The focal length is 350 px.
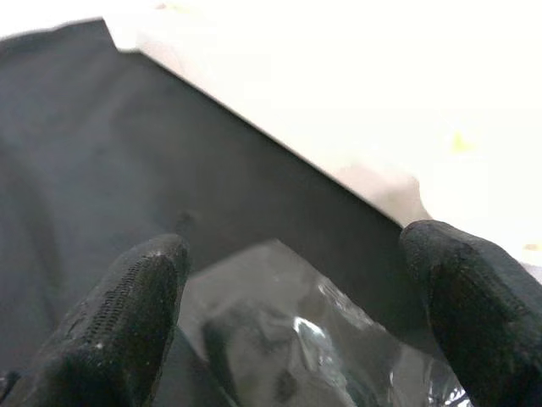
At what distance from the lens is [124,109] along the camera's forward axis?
278 mm

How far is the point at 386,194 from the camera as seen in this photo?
16.6 centimetres

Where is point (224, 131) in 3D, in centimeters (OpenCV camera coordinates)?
(-3.8, -5.1, 25.1)

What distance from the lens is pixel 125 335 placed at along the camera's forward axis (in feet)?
0.198

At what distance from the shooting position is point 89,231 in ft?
0.609

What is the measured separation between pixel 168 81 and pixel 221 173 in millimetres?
141

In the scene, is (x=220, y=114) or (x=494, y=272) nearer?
(x=494, y=272)

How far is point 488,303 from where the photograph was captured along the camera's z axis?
63mm

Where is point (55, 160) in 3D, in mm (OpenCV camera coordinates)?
(-151, -28, 234)

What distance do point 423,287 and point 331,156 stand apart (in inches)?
4.68

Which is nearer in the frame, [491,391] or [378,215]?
[491,391]

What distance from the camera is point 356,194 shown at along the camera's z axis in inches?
7.62

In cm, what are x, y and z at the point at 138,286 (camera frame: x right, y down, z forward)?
(-2.8, 1.7, 6.9)

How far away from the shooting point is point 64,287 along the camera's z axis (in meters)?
0.160

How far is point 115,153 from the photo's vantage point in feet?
0.778

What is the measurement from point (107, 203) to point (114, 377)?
165 mm

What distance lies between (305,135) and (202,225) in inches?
3.20

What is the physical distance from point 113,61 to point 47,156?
155mm

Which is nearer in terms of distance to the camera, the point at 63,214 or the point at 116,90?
the point at 63,214

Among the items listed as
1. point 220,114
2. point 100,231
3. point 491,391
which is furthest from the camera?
point 220,114

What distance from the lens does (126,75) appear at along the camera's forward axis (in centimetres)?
32.2

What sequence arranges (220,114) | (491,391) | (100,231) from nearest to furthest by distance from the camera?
(491,391) → (100,231) → (220,114)
